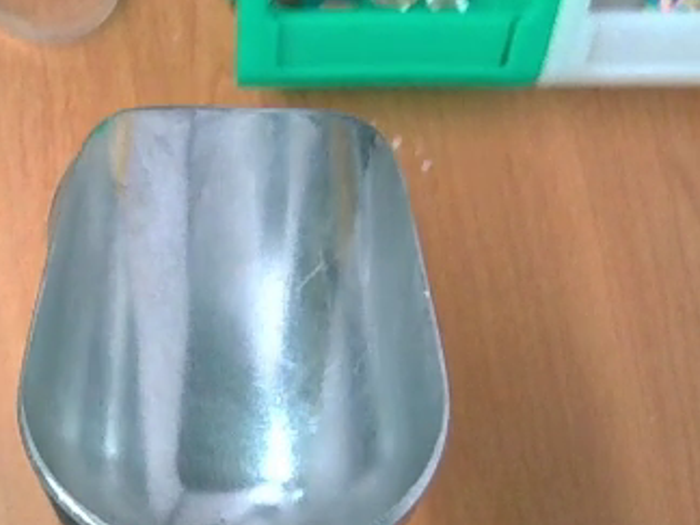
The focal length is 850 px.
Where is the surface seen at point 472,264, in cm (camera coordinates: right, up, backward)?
(4.8, -0.1, -35.7)

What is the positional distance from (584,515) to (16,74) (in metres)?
0.287

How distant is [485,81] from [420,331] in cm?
25.0

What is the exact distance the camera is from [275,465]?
0.102m

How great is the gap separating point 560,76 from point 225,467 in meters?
0.288

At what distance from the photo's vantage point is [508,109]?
1.247 feet

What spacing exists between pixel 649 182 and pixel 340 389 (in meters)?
0.306

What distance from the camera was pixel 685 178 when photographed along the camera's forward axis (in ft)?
1.274

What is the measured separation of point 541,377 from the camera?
35.0cm

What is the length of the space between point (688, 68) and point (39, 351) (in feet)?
1.057

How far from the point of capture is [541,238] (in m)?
0.367

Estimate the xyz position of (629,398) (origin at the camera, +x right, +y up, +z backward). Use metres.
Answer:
(0.111, -0.055, -0.356)

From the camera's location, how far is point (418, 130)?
368 mm

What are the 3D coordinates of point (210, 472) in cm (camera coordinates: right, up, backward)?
(-1.7, -2.5, -10.0)

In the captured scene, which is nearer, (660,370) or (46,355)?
(46,355)

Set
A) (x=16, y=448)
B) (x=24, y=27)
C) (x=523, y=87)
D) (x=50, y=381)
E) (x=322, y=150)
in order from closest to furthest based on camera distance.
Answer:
(x=50, y=381), (x=322, y=150), (x=16, y=448), (x=24, y=27), (x=523, y=87)

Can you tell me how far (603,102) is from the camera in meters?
0.390

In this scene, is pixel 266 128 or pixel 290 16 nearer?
pixel 266 128

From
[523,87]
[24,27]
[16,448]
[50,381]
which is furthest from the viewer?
[523,87]

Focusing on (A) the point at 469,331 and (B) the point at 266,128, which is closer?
(B) the point at 266,128

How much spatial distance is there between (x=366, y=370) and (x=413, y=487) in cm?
1.8

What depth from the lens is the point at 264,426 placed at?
10.5cm

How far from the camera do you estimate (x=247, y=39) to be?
31.4 cm
